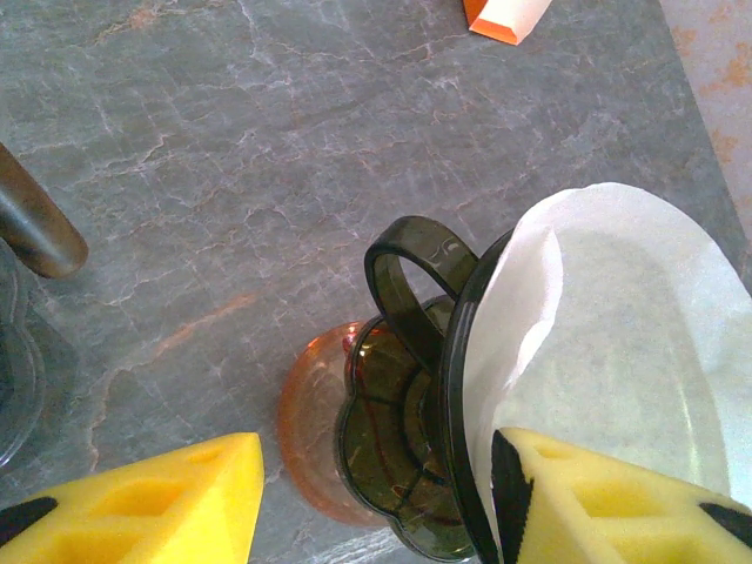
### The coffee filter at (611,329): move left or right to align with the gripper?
Left.

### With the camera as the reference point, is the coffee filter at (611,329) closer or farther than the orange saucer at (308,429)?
Closer.

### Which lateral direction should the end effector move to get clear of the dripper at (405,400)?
Left.

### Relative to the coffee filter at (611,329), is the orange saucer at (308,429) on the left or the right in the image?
Left.

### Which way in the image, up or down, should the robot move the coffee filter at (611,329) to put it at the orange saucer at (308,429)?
Down.

